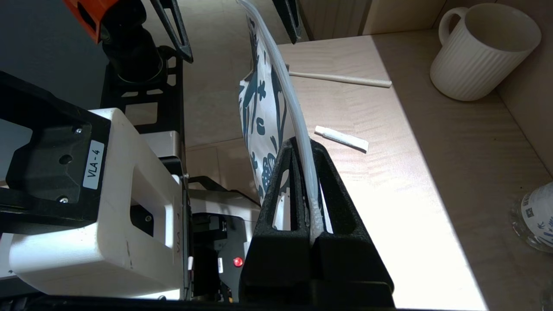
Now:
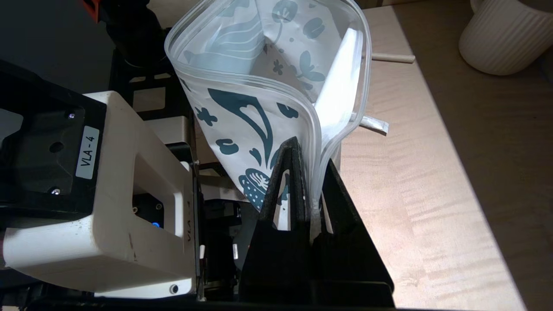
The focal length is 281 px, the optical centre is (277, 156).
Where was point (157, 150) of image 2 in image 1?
[151, 163]
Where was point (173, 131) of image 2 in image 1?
[164, 145]
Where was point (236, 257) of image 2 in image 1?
[221, 271]
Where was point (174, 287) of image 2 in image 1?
[163, 297]
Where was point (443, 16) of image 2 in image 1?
[416, 46]
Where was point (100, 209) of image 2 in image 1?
[103, 217]
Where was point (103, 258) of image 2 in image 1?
[105, 264]
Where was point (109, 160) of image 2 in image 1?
[112, 172]
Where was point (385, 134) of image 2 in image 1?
[365, 151]
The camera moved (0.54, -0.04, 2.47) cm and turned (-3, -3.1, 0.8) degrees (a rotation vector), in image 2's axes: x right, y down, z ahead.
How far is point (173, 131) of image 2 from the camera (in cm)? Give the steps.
Same point in image 1: (164, 145)
Lens distortion: small
Without the rotation = (164, 145) rotated by (3, 3.1, -0.8) degrees = (181, 132)
Disparity in x = 181 - 173 = 8 px, too small to triangulate
Depth ≈ 48.7 cm
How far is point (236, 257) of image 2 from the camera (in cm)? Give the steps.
Same point in image 1: (221, 271)
Lens distortion: small
Without the rotation = (221, 271) rotated by (3, 3.1, -0.8) degrees = (239, 254)
Disparity in x = 239 - 236 = 3 px, too small to triangulate
Depth ≈ 82.0 cm
